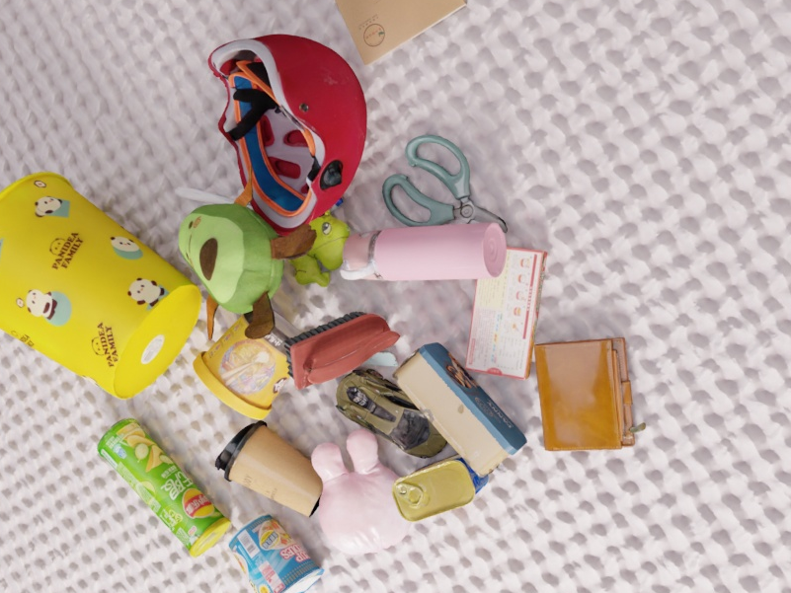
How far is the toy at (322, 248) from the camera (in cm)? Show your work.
Opposite edges: (337, 218), (300, 285)
Real span parallel to the image plane ~ 9.9 cm
Span in the image = sqrt((337 - 300)**2 + (285 - 218)**2) = 77 px
Focal length ~ 910 px
Depth = focal length * real span / span in the image = 910 * 9.9 / 77 = 117.0 cm
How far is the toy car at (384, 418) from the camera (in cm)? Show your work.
Opposite edges: (340, 379), (441, 451)
Real span parallel to the image plane ~ 15.9 cm
Span in the image = sqrt((441 - 340)**2 + (451 - 379)**2) = 124 px
Depth = focal length * real span / span in the image = 910 * 15.9 / 124 = 116.7 cm
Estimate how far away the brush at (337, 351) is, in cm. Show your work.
Opposite edges: (292, 377), (396, 332)
Real span parallel to the image plane ~ 14.1 cm
Span in the image = sqrt((396 - 292)**2 + (377 - 332)**2) = 113 px
Depth = focal length * real span / span in the image = 910 * 14.1 / 113 = 113.5 cm
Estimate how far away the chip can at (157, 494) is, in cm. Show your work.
Opposite edges: (109, 428), (215, 543)
Real span parallel to the image plane ~ 22.0 cm
Span in the image = sqrt((215 - 109)**2 + (543 - 428)**2) = 156 px
Depth = focal length * real span / span in the image = 910 * 22.0 / 156 = 128.3 cm
